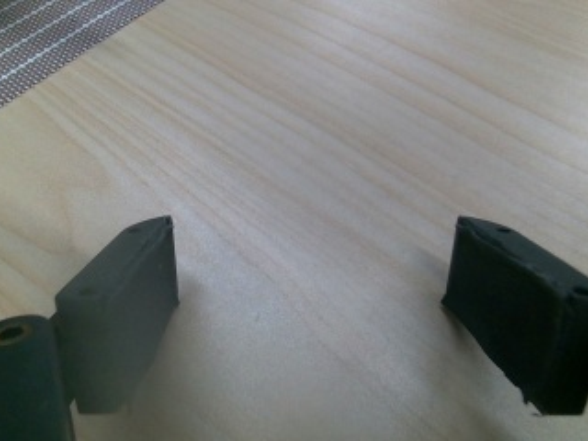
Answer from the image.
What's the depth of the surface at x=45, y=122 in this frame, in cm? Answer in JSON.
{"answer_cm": 13.4}
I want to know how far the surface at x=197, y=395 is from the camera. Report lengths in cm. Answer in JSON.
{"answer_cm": 9.3}
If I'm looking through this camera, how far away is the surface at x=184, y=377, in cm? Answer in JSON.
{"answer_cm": 9.5}
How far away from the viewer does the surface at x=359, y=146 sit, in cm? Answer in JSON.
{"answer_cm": 13.1}
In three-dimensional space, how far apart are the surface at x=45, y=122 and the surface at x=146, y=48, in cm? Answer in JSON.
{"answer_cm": 4.8}
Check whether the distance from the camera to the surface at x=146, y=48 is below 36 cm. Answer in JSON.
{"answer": true}
